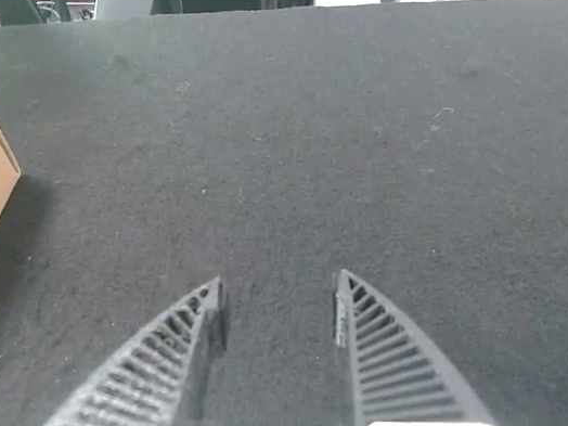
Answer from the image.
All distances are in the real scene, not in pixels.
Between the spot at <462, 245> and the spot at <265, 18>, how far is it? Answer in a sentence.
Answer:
The estimated distance from the spot at <462, 245> to the spot at <265, 18> is 27.3cm.
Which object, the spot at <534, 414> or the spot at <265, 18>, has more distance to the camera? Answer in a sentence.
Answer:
Between the spot at <534, 414> and the spot at <265, 18>, the greater distance from the camera belongs to the spot at <265, 18>.
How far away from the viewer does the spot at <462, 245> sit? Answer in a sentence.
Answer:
The range from the camera to the spot at <462, 245> is 25.0cm.
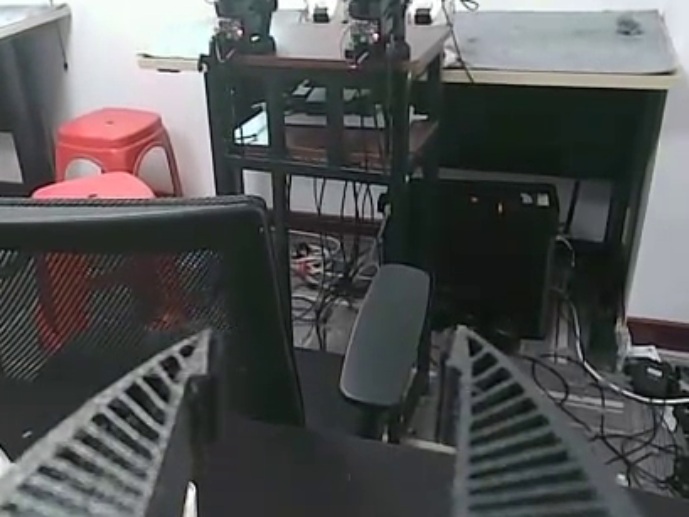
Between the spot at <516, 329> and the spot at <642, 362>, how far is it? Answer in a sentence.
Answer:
The estimated distance from the spot at <516, 329> to the spot at <642, 362> is 26.7cm.
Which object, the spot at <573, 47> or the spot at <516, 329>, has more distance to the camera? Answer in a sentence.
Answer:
Between the spot at <573, 47> and the spot at <516, 329>, the greater distance from the camera belongs to the spot at <516, 329>.
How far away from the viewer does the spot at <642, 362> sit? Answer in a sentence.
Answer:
The range from the camera to the spot at <642, 362> is 163.9cm.
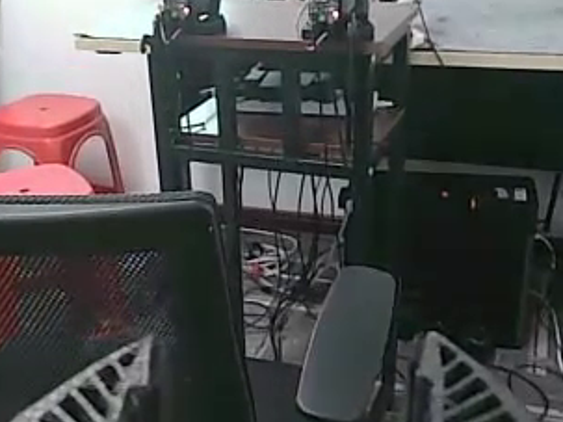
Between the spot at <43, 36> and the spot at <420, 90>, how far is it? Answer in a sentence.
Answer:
The estimated distance from the spot at <43, 36> to the spot at <420, 90> is 104.5cm.
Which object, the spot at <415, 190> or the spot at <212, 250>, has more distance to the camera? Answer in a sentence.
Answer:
Between the spot at <415, 190> and the spot at <212, 250>, the greater distance from the camera belongs to the spot at <415, 190>.
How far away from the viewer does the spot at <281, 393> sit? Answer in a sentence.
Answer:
The range from the camera to the spot at <281, 393> is 88.5cm.
